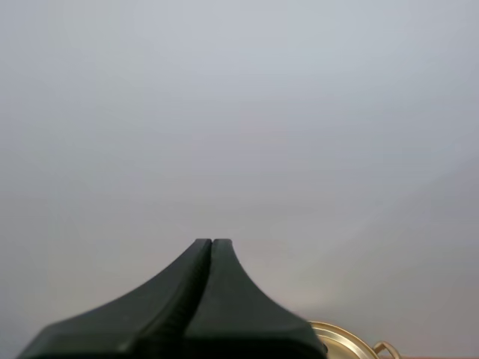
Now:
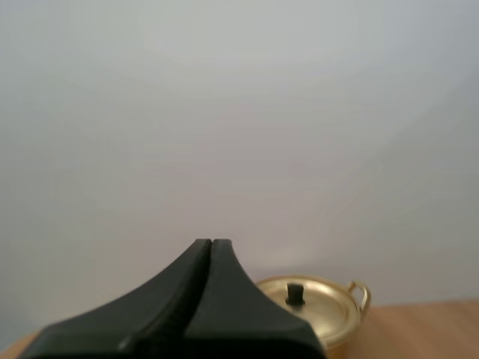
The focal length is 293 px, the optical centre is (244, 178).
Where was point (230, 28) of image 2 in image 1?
[260, 49]
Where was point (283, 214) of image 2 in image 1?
[306, 255]
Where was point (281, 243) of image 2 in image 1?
[303, 285]
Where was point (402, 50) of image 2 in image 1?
[461, 80]
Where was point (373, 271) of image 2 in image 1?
[401, 320]
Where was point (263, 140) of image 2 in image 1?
[290, 176]
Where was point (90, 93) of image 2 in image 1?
[102, 115]
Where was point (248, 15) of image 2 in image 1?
[283, 34]
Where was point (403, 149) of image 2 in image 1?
[449, 192]
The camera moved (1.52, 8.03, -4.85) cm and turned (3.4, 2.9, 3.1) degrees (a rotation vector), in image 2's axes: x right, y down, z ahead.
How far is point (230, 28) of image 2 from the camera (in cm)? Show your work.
Same point in image 1: (260, 49)
Lens distortion: small
Corrected for the turn = (260, 49) rotated by (-3.4, -2.9, -3.1) degrees = (239, 69)
Disparity in y = 69 − 28 = 41 px
Pixels from centre = 69 − 178 = -109 px
Depth = (focal length × move down − pixels from centre × move ahead) / disparity = (293 × 8.03 − (-109) × (-4.85)) / 41 = (2352.79 − 528.65) / 41 = 1824.14 / 41 = 44.5 cm
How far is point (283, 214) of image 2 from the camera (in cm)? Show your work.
Same point in image 1: (306, 255)
Lens distortion: small
Corrected for the turn = (306, 255) rotated by (-3.4, -2.9, -3.1) degrees = (296, 270)
Disparity in y = 270 − 214 = 56 px
Pixels from centre = 270 − 178 = 92 px
Depth = (focal length × move down − pixels from centre × move ahead) / disparity = (293 × 8.03 − 92 × (-4.85)) / 56 = (2352.79 − (-446.2)) / 56 = 2798.99 / 56 = 50.0 cm
